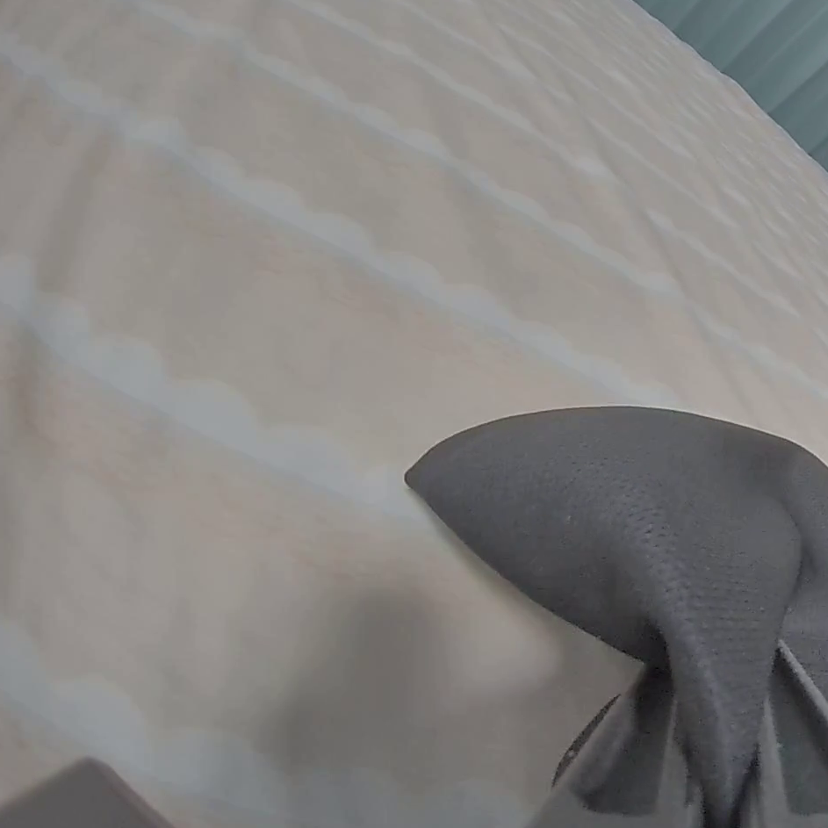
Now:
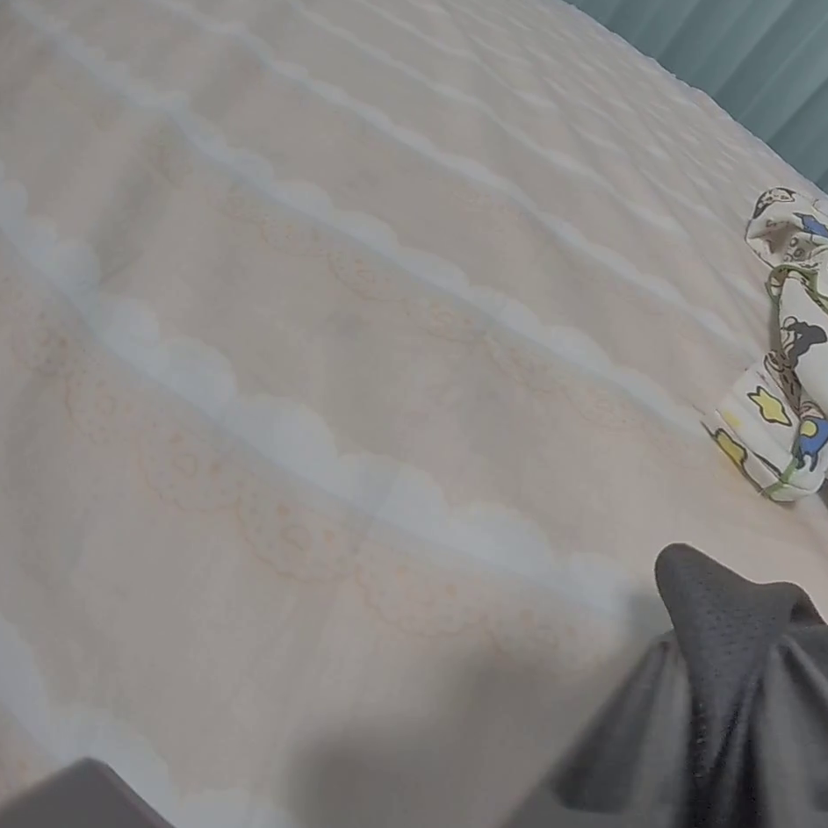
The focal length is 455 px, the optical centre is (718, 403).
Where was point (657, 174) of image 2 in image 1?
[801, 244]
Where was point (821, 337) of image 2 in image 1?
out of view
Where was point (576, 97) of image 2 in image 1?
[735, 170]
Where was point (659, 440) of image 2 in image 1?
out of view
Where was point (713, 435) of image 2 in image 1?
out of view
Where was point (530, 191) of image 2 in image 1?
[799, 308]
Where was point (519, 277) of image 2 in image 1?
out of view
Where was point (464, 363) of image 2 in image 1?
out of view
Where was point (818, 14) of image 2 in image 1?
out of view
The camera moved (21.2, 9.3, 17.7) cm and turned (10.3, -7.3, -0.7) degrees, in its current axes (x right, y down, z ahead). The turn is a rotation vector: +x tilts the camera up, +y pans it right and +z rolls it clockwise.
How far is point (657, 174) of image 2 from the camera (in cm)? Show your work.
Match in image 1: (801, 244)
Lens distortion: too large to triangulate
Estimated depth ≈ 33.8 cm
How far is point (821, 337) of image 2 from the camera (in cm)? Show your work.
Match in image 1: out of view, so can't triangulate
Estimated depth ≈ 23.7 cm
